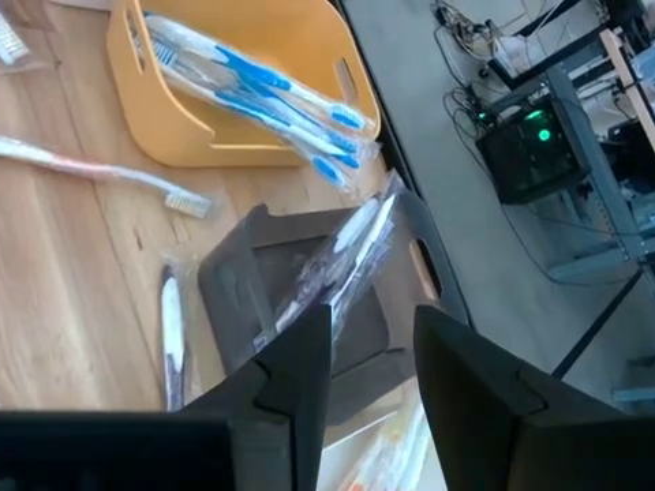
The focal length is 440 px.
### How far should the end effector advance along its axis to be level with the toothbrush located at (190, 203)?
21.3 cm

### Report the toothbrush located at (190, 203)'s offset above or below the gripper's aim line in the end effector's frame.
2.7 cm down

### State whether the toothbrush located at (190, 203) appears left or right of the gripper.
Left

